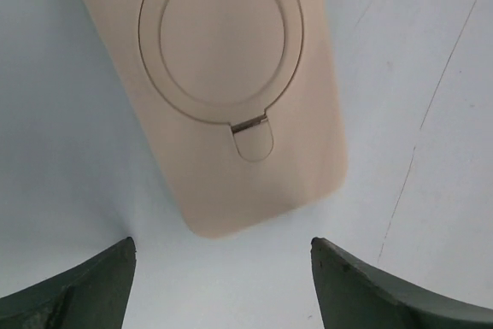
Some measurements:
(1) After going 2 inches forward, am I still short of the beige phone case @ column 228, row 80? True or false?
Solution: False
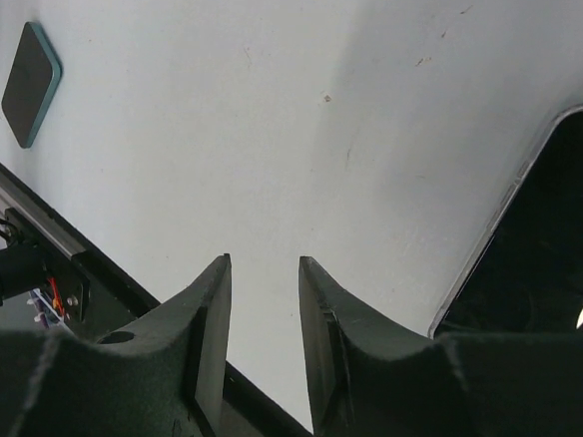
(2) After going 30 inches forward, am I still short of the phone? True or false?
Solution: False
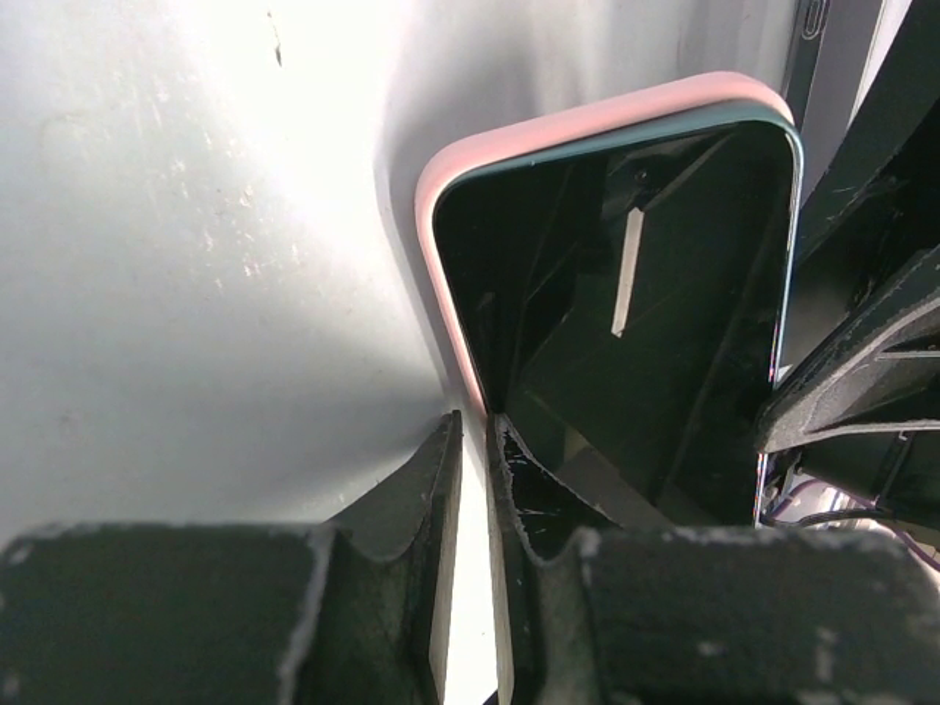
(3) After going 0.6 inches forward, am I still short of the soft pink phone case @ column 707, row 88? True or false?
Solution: True
